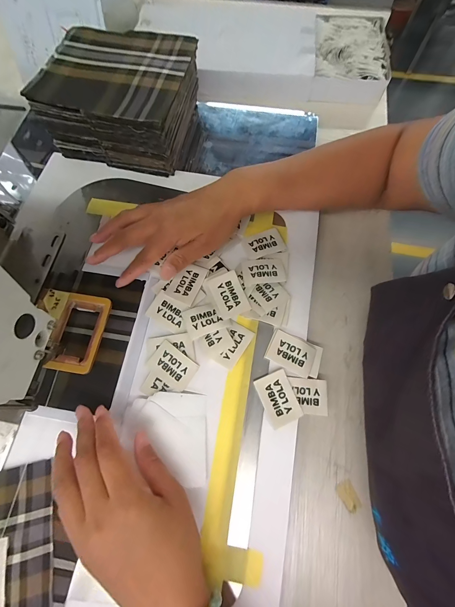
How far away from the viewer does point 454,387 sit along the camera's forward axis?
181 mm

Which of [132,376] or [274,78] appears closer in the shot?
[132,376]

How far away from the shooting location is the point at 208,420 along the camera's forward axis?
10.32 inches

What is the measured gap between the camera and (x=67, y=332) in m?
0.294

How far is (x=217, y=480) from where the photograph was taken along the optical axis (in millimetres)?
245

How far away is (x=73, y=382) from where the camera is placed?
0.918ft

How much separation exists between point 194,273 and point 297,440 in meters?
0.215

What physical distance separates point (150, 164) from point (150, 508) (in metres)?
0.378

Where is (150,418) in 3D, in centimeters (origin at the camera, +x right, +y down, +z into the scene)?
(-7.4, 11.1, 25.0)

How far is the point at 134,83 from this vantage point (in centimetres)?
30.4

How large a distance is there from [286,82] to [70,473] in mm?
571

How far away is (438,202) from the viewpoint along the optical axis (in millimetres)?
263

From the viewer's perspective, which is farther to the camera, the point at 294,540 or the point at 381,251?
the point at 381,251

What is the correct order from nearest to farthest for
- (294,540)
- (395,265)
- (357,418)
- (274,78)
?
(294,540) → (357,418) → (395,265) → (274,78)

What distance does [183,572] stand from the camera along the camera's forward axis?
0.182m

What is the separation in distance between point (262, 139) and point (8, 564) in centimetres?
54.7

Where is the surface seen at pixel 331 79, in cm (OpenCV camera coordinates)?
(16.1, -34.7, 40.2)

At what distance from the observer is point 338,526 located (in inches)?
9.72

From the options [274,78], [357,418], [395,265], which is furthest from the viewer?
[274,78]

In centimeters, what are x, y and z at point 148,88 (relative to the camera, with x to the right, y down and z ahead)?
(-9.1, -24.7, 29.9)

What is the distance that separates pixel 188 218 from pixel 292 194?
0.127 m

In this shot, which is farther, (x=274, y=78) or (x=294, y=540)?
(x=274, y=78)

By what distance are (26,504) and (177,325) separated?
21.3 cm
